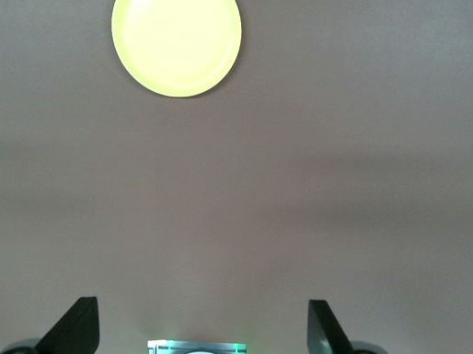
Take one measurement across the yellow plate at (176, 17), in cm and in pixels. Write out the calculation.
True span ≈ 18.2 cm
Opposite edges: (112, 27), (240, 27)
Apparent span = 240 - 112 = 128 px
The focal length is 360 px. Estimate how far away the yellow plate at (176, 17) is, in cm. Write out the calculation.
Distance = focal length · true span / apparent span = 360 · 18.2 / 128 = 51.2 cm
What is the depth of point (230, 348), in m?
0.709
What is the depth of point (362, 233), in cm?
62.8
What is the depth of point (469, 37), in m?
0.526
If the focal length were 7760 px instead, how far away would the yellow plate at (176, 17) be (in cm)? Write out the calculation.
Distance = focal length · true span / apparent span = 7760 · 18.2 / 128 = 1103.4 cm
